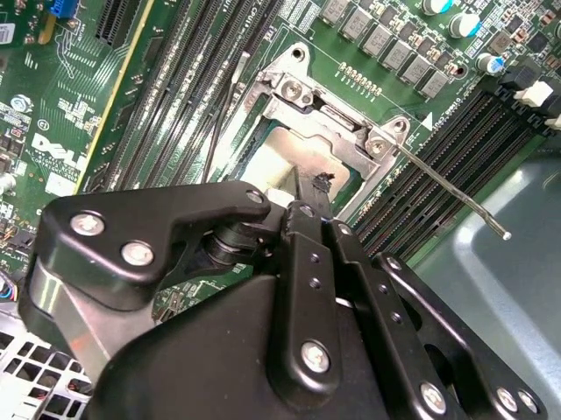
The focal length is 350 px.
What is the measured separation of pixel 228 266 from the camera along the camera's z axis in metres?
0.108

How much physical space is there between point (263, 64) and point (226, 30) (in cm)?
1.9

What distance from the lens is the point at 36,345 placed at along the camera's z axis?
23.9cm

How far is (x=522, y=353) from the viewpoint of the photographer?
0.128m

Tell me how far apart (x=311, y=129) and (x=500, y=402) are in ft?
0.371

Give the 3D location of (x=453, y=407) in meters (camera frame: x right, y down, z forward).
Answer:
(0.034, 0.039, 0.067)

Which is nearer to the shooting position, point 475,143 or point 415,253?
point 475,143

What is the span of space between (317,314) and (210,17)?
12.0cm

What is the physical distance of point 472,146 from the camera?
16.1cm

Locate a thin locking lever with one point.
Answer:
(447, 188)

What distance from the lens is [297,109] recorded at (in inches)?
5.89

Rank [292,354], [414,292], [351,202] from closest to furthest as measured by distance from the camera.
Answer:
1. [292,354]
2. [414,292]
3. [351,202]

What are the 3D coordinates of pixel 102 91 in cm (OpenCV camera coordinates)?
(-7.8, -5.1, 15.1)

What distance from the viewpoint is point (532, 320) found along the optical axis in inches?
5.23

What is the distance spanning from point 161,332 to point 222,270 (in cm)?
4.7

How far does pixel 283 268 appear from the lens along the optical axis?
8.9 centimetres

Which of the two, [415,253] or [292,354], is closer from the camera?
[292,354]

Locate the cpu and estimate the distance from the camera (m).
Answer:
(276, 153), 0.157 m

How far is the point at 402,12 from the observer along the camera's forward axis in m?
0.136
